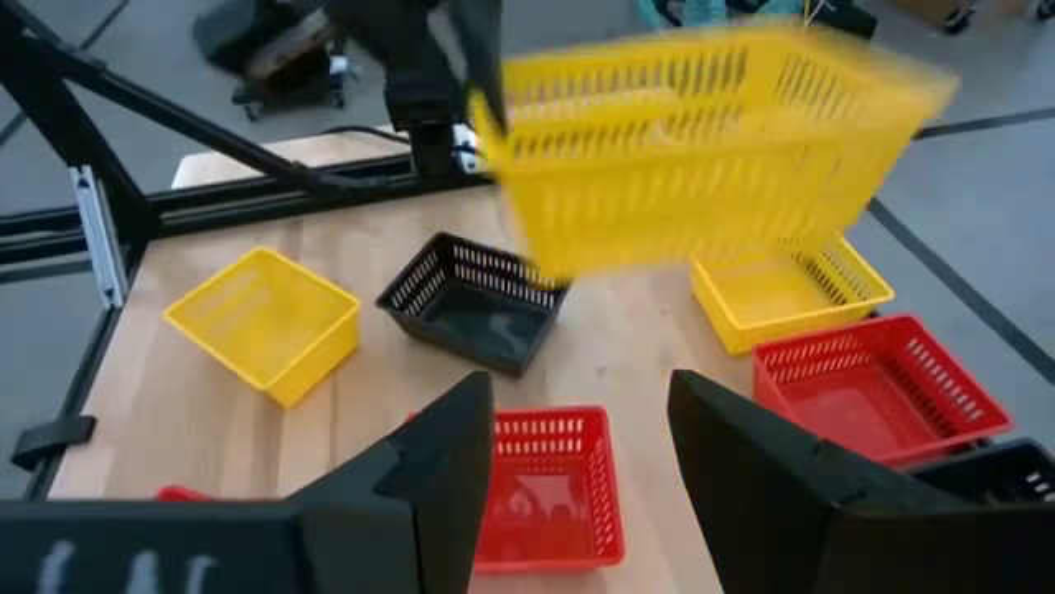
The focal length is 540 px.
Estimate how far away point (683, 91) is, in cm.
27.7
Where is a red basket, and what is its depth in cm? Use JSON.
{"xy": [866, 381], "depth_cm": 46.1}
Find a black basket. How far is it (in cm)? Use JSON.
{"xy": [470, 299], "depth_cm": 55.1}
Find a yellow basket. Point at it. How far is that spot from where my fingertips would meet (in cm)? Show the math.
Where the fingertips would meet: pixel (581, 392), depth: about 10.9 cm
Yellow basket: pixel (269, 315), depth: about 54.8 cm
Forward = object depth - fingertip depth = 54.8 - 10.9 = 43.9 cm
Right of the fingertips: about -27.7 cm
Down from the fingertips: about -0.4 cm
Straight-line distance = sqrt(forward^2 + right^2 + down^2) = sqrt(43.9^2 + (-27.7)^2 + (-0.4)^2) = 51.9 cm
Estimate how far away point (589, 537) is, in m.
0.39
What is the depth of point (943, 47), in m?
2.68
